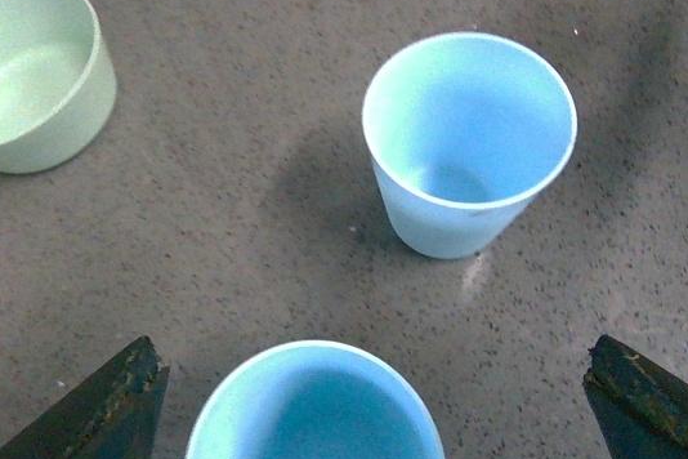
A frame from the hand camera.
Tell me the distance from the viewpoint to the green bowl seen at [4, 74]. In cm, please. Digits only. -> 32.6
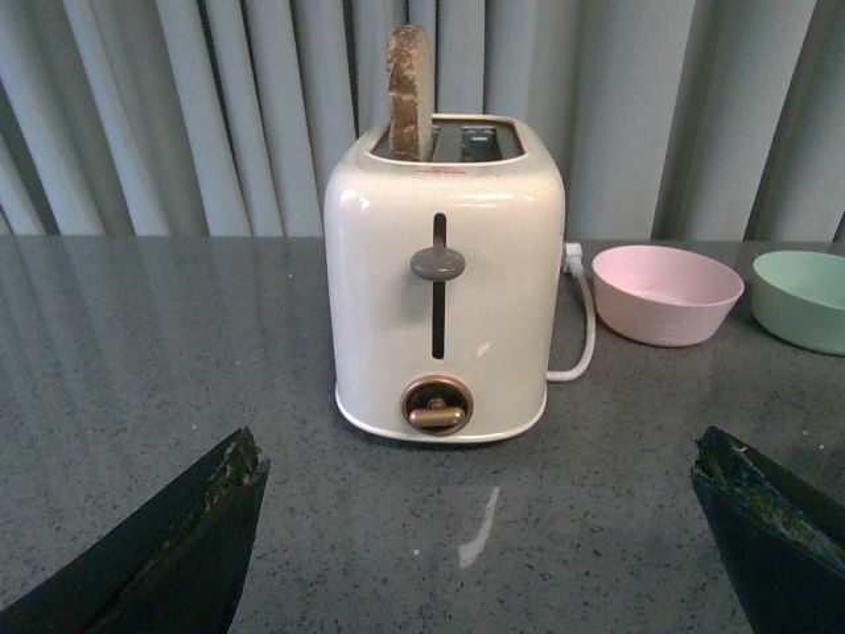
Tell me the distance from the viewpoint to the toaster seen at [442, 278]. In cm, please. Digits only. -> 22.2
